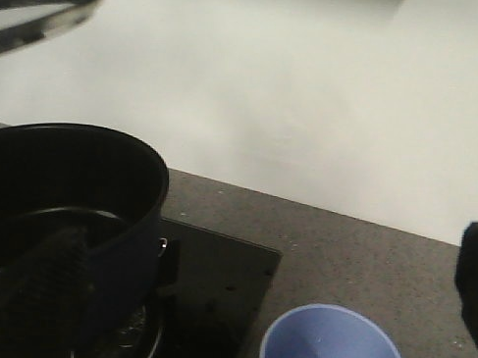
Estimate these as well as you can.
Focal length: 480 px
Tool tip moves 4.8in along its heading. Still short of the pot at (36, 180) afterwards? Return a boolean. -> true
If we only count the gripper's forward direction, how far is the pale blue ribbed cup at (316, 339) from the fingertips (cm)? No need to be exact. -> about 15cm
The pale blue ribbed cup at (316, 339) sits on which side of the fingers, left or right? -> right
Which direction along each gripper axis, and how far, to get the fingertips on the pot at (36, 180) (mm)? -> 194mm left, 107mm down, 258mm forward
